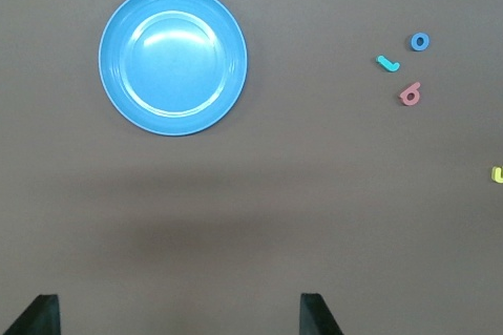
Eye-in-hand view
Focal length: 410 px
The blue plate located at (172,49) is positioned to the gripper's left.
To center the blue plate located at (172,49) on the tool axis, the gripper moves 0.038m to the left and 0.162m up.
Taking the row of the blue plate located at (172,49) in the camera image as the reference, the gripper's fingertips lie below it.
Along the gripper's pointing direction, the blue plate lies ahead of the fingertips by 0.412m.
